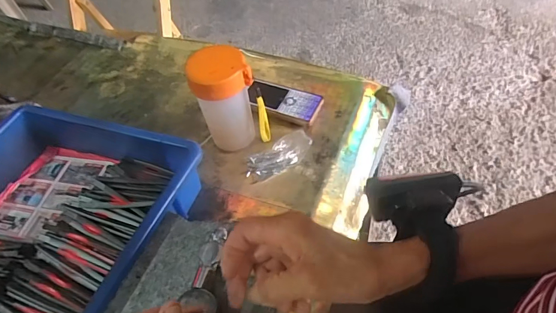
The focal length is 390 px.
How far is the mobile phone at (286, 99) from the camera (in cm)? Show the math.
Edges: (248, 90), (320, 108)
Physical span across the view ≈ 10.9 cm
Span in pixels = √((320 − 248)² + (108 − 90)²) = 74 px
Depth = focal length × physical span / span in pixels = 390 × 10.9 / 74 = 57.4 cm
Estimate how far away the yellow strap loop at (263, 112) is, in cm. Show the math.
Edges: (259, 87), (266, 142)
Physical span across the view ≈ 7.2 cm
Span in pixels = √((266 − 259)² + (142 − 87)²) = 55 px
Depth = focal length × physical span / span in pixels = 390 × 7.2 / 55 = 51.1 cm
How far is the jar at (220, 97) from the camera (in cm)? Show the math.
Edges: (203, 47), (248, 146)
Physical span across the view ≈ 13.6 cm
Span in pixels = √((248 − 203)² + (146 − 47)²) = 109 px
Depth = focal length × physical span / span in pixels = 390 × 13.6 / 109 = 48.7 cm
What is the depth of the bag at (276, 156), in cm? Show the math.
Edges: (246, 176), (310, 137)
Physical span across the view ≈ 10.0 cm
Span in pixels = √((310 − 246)² + (176 − 137)²) = 75 px
Depth = focal length × physical span / span in pixels = 390 × 10.0 / 75 = 52.0 cm
